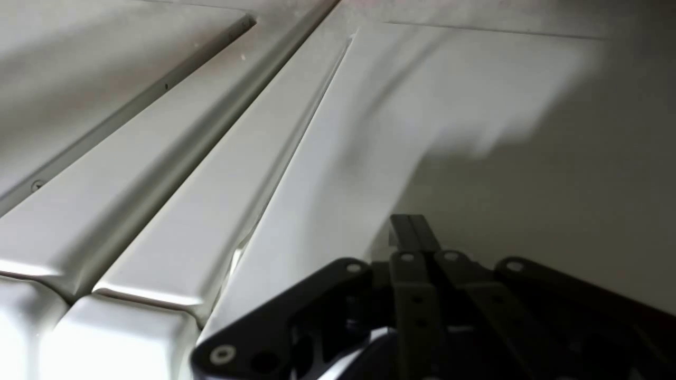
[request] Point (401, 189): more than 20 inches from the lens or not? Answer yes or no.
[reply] no
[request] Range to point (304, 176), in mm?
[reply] 239 millimeters
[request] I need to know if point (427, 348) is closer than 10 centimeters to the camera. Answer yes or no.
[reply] yes
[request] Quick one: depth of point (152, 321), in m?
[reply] 0.157 meters
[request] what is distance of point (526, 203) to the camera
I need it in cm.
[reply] 22.2 centimeters
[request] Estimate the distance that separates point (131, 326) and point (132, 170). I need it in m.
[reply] 0.102 meters
